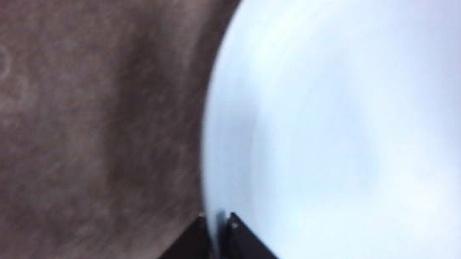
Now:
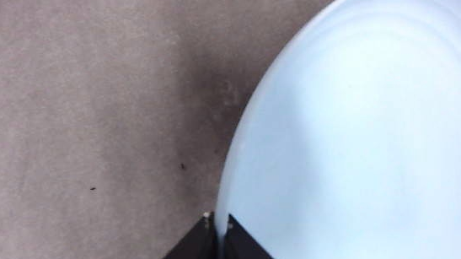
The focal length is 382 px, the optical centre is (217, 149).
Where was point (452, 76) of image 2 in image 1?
out of view
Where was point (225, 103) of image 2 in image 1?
out of view
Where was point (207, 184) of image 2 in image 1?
out of view
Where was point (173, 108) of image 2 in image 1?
out of view
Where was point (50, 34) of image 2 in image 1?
out of view
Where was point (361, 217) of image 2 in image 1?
out of view
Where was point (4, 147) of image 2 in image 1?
out of view
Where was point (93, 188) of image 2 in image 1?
out of view
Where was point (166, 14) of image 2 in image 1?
out of view
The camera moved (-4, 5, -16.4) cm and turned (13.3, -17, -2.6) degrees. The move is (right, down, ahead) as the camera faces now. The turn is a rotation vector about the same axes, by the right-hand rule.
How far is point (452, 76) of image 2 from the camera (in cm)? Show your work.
Match in image 1: out of view, so can't triangulate
Depth ~ 18.8 cm
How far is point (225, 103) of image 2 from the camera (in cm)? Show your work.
Match in image 1: out of view, so can't triangulate
Depth ~ 30.7 cm
